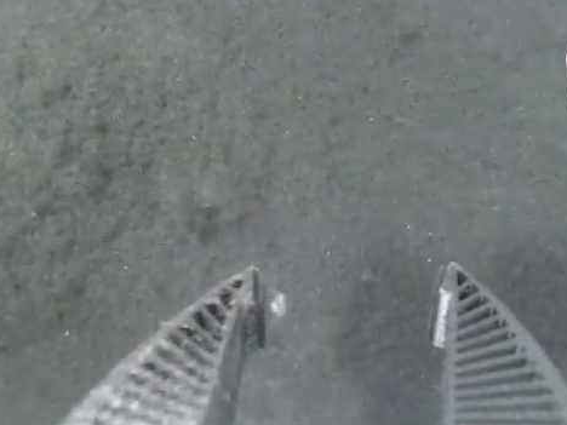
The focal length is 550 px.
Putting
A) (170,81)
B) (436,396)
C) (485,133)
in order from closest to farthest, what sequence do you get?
(436,396), (485,133), (170,81)

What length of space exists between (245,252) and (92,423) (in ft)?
0.296

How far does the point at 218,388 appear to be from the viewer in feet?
0.321

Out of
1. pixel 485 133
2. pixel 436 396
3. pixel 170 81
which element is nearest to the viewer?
pixel 436 396

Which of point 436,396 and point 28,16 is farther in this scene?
point 28,16

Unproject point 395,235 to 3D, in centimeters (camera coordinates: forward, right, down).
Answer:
(16.8, 3.5, 0.7)

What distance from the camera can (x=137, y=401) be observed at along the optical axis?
0.300ft

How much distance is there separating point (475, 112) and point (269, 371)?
10.5 centimetres

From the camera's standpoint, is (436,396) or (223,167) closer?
(436,396)

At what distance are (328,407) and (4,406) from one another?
97 mm

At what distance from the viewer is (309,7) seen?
19.8 centimetres

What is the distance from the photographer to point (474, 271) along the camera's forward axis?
0.528 feet

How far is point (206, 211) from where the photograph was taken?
7.06 inches

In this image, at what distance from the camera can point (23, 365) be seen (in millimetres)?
172

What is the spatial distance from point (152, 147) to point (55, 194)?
1.39 inches

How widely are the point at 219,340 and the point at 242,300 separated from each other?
0.014m

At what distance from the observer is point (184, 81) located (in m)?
0.195

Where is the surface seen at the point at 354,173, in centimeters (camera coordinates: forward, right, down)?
(17.6, 2.3, -1.2)

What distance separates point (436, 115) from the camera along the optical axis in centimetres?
17.8

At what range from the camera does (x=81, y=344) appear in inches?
6.76

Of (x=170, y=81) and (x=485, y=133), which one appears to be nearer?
(x=485, y=133)

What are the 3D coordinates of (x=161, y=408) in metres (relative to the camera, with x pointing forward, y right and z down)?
(0.090, -0.019, 0.032)

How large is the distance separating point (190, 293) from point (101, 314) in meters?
0.028
